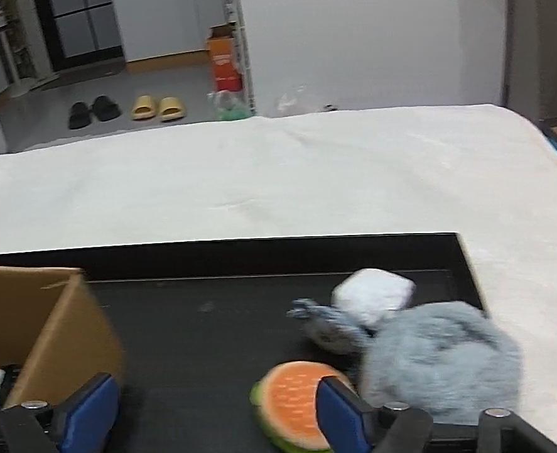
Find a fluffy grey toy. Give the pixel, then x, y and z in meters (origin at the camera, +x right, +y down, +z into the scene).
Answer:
(441,358), at (0.073, 0.055, 0.190)

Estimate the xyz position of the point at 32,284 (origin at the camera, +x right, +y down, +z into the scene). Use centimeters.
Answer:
(-12.3, 2.8, 21.1)

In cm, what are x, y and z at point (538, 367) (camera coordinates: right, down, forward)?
(15.8, 7.8, 24.0)

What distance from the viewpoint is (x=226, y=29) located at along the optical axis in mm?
1882

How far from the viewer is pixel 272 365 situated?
262 millimetres

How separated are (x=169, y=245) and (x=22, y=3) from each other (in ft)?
9.81

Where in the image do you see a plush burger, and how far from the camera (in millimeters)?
[294, 411], 209 millimeters

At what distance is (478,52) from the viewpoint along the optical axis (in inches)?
52.29

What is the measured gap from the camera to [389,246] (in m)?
0.31

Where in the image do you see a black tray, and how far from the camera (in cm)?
(202, 332), 28.7 cm

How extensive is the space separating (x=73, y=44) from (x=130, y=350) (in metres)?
3.01

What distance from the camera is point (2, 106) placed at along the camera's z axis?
7.760 ft

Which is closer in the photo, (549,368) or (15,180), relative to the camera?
(549,368)

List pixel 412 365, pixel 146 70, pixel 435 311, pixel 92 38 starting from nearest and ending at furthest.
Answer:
pixel 412 365, pixel 435 311, pixel 146 70, pixel 92 38

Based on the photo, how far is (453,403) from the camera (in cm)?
17.4

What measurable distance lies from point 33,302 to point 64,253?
0.11 meters

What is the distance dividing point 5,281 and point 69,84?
263.9cm

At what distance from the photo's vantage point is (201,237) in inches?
15.40

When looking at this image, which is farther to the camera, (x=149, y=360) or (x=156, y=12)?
(x=156, y=12)

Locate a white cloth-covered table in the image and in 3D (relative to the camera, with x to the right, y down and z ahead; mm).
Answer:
[265,183], at (-12, -42, 458)

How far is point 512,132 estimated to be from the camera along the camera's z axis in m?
0.49
